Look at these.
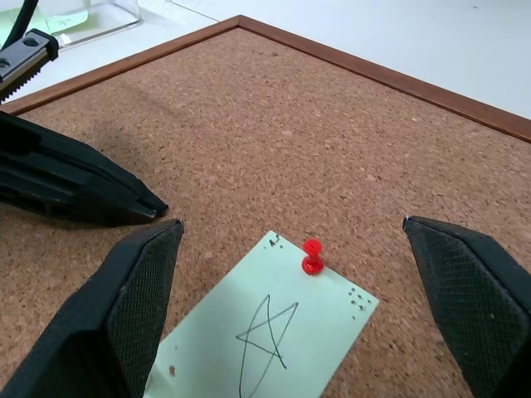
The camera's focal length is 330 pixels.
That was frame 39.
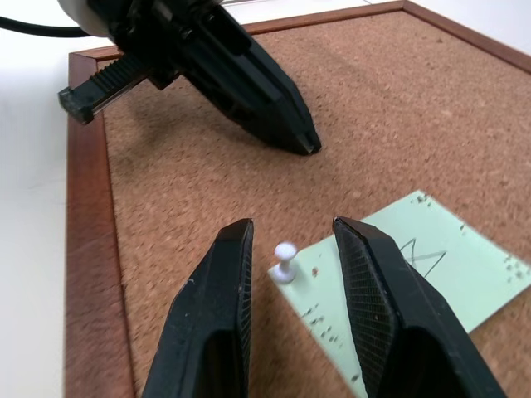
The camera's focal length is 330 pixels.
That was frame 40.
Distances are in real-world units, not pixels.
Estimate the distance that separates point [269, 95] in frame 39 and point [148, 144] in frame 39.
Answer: 8.3 centimeters.
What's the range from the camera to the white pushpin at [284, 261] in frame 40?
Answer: 10.4 centimeters.
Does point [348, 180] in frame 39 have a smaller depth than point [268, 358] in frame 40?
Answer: No.
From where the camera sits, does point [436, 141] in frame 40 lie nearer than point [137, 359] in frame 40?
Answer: No.
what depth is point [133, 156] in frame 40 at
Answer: 15.4 centimeters.
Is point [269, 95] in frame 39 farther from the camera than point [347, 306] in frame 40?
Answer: Yes.
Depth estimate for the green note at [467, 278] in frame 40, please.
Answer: 10.9 centimeters.
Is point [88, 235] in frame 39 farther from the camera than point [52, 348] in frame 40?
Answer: Yes.
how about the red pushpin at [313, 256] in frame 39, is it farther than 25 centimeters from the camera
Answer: No.
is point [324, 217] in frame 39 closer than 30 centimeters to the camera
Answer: Yes.
